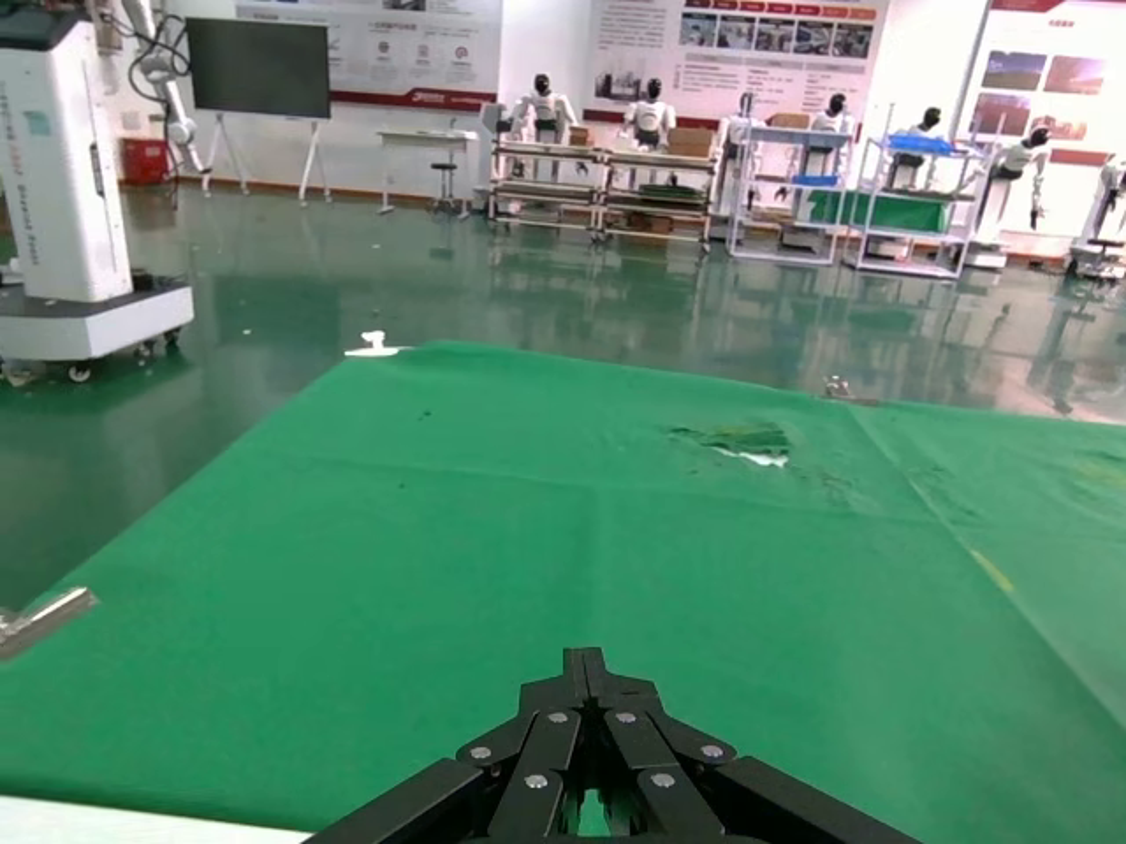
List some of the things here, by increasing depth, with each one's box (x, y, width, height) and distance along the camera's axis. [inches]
green tablecloth: [0, 345, 1126, 499], 16.1 in
white mobile robot base: [0, 7, 194, 375], 90.7 in
wall poster: [961, 0, 165, 164], 186.4 in
humanoid robot: [887, 107, 54, 83], 199.3 in
humanoid robot: [1068, 156, 58, 127], 199.5 in
metal rack cart: [843, 132, 146, 148], 202.4 in
wall poster: [584, 0, 306, 125], 205.0 in
metal rack cart: [727, 127, 125, 139], 205.4 in
humanoid robot: [966, 127, 84, 142], 208.8 in
humanoid robot: [623, 77, 53, 74], 208.8 in
cardboard box: [669, 128, 45, 30], 209.0 in
humanoid robot: [512, 74, 67, 107], 212.9 in
cardboard box: [568, 127, 25, 21], 213.5 in
metal rack cart: [600, 151, 118, 102], 214.9 in
wall poster: [236, 0, 267, 113], 215.3 in
black monitor: [186, 18, 145, 102], 219.9 in
white table: [378, 130, 101, 88], 222.5 in
metal rack cart: [487, 139, 118, 100], 223.9 in
red box: [121, 139, 48, 47], 224.2 in

